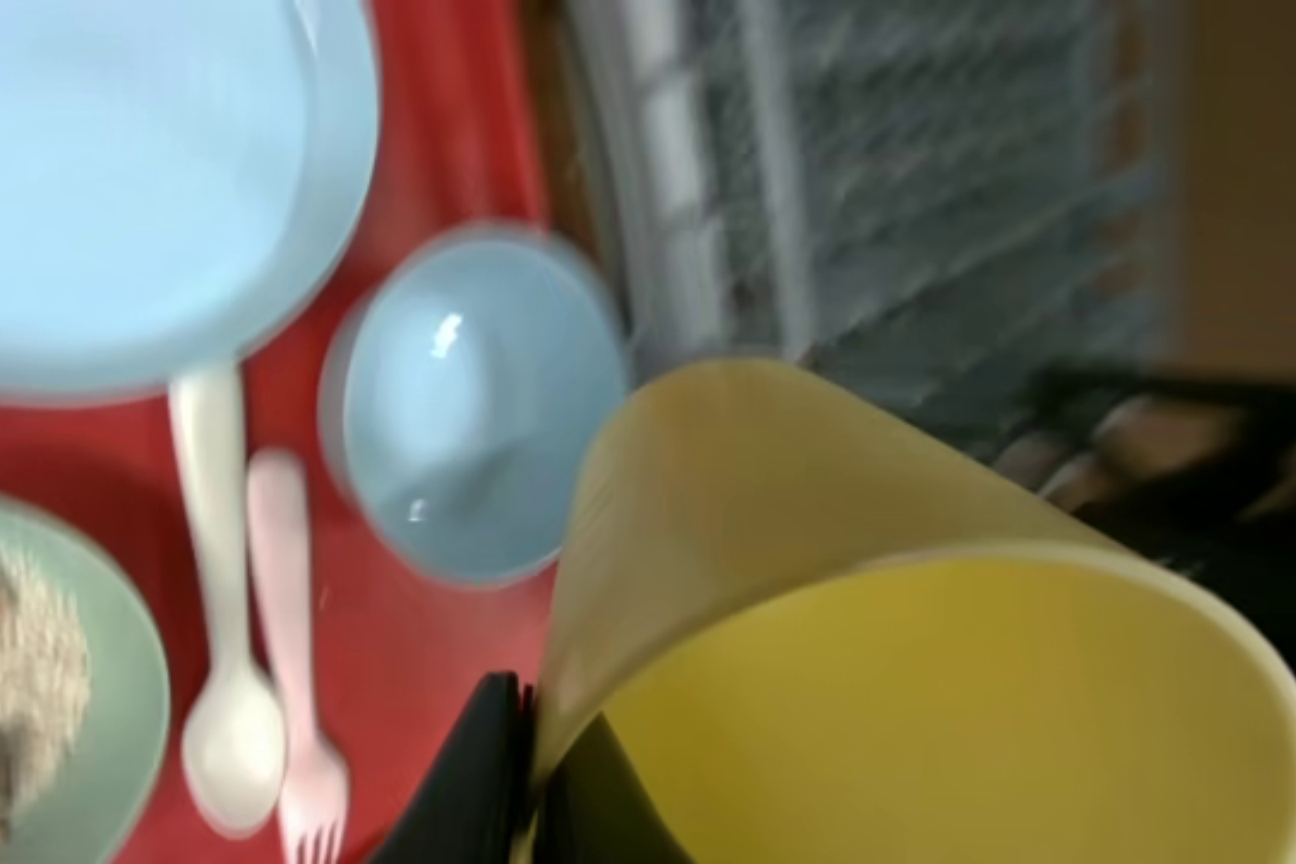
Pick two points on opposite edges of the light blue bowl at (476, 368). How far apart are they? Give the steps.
Physical span ≈ 12.0 cm
Edge pixels: (398, 554), (538, 235)
Apparent span = sqrt((538 - 398)^2 + (554 - 235)^2) = 348 px
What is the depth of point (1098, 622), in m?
0.104
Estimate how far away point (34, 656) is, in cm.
21.7
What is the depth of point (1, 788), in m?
0.208
